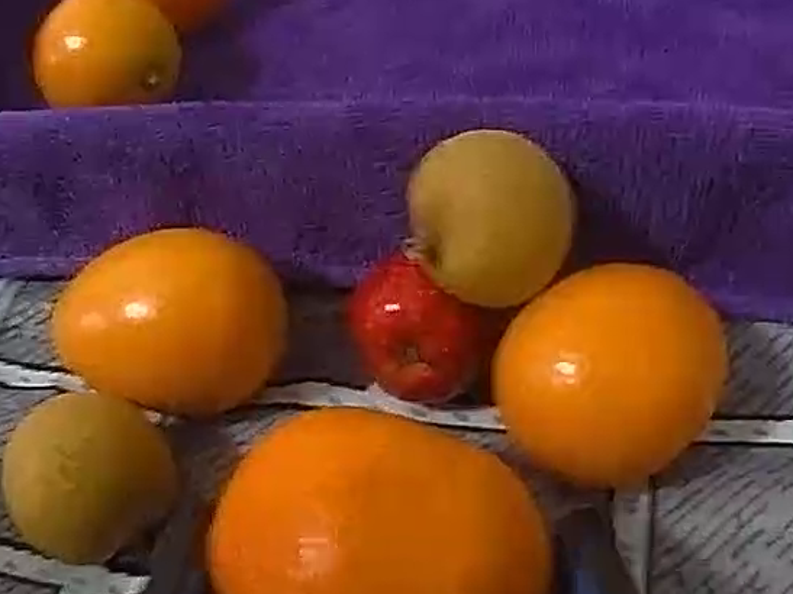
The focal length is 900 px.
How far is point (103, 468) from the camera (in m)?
0.127
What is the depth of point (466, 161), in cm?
12.5
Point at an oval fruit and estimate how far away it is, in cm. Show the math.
Position in the image: (173, 320)
Edges: (143, 407), (201, 230)
Span in the image = √((201 - 143)² + (407 - 230)²) = 186 px
Real span ≈ 3.0 cm
Depth = focal length · real span / span in the image = 900 · 3.0 / 186 = 14.5 cm
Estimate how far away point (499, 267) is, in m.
0.124
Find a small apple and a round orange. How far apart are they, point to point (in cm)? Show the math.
Small apple: at (419, 328), depth ≈ 13.6 cm
Round orange: at (611, 374), depth ≈ 11.7 cm
Offset in the image plane ≈ 2.6 cm
Depth offset = 13.6 - 11.7 = 1.9 cm
Total distance = √(offset in the image plane² + depth offset²) = √(2.6² + 1.9²) = 3.2 cm
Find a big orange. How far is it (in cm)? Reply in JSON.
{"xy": [383, 559], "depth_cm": 9.5}
